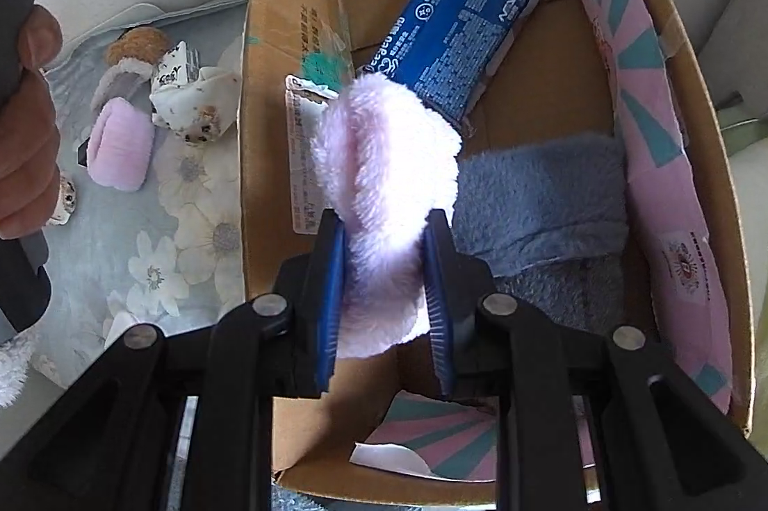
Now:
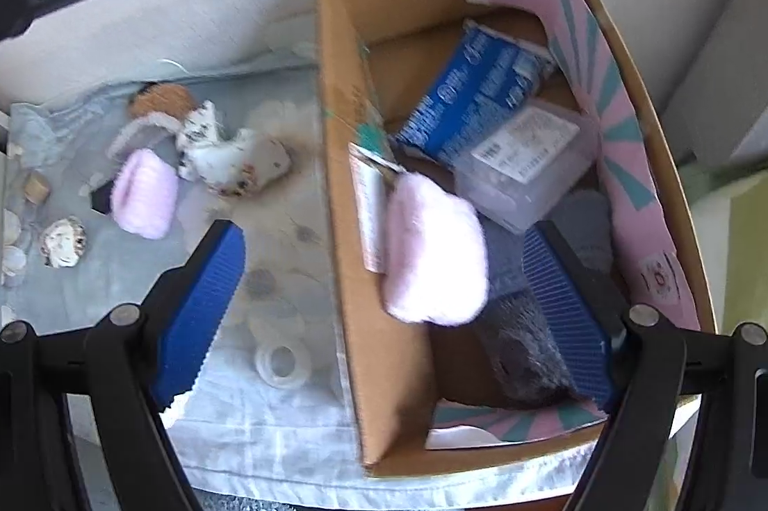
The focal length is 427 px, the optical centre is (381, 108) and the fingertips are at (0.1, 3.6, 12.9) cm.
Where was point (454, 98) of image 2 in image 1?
[431, 16]
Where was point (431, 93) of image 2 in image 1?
[406, 12]
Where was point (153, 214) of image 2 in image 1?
[126, 164]
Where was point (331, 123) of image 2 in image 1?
[256, 51]
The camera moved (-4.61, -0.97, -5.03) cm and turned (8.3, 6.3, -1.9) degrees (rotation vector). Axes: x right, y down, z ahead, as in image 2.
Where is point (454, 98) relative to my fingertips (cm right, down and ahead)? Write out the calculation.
Match in image 1: (431, 16)
Lens distortion: small
Corrected for the turn = (431, 16) rotated by (-8.3, -6.3, 1.9) degrees = (385, 81)
Parallax in x = 385 - 454 = -69 px
Pixels from centre = 385 - 381 = 4 px
Depth = (focal length * move right - pixels from centre * move ahead) / parallax = (427 * (-4.61) - 4 * (-5.03)) / (-69) = (-1968.47 - (-20.12)) / (-69) = -1948.35 / (-69) = 28.2 cm
Right of the camera = (x - centre x) * depth / focal length = (454 - 381) * 28.2 / 427 = 4.8 cm
Down from the camera = (y - centre y) * depth / focal length = (98 - 108) * 28.2 / 427 = -0.7 cm
From the fingertips = (right, down, depth) - fingertips = (4.8, -0.7, 28.2) - (0.1, 3.6, 12.9) = (4.7, -4.3, 15.3) cm
Is that point where the fingertips would close? no
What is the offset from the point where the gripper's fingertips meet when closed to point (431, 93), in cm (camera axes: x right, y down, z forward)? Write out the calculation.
Match in image 1: (406, 12)
Lens distortion: small
Corrected for the turn = (406, 12) rotated by (-8.3, -6.3, 1.9) degrees = (361, 76)
Parallax in x = 361 - 431 = -70 px
Pixels from centre = 361 - 381 = -20 px
Depth = (focal length * move right - pixels from centre * move ahead) / parallax = (427 * (-4.61) - (-20) * (-5.03)) / (-70) = (-1968.47 - 100.6) / (-70) = -2069.07 / (-70) = 29.6 cm
Right of the camera = (x - centre x) * depth / focal length = (431 - 381) * 29.6 / 427 = 3.5 cm
Down from the camera = (y - centre y) * depth / focal length = (93 - 108) * 29.6 / 427 = -1.0 cm
From the fingertips = (right, down, depth) - fingertips = (3.5, -1.0, 29.6) - (0.1, 3.6, 12.9) = (3.4, -4.6, 16.7) cm
Is that point where the fingertips would close? no
